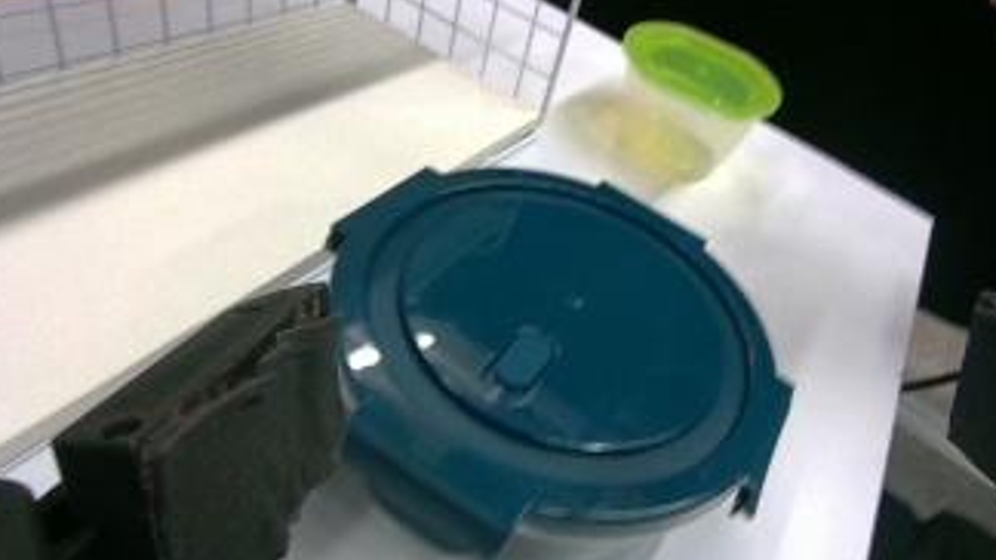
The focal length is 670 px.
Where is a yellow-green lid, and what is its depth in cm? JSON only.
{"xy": [696, 66], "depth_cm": 42.9}
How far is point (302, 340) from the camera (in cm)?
8.2
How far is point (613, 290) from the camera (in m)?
0.226
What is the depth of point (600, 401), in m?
0.191
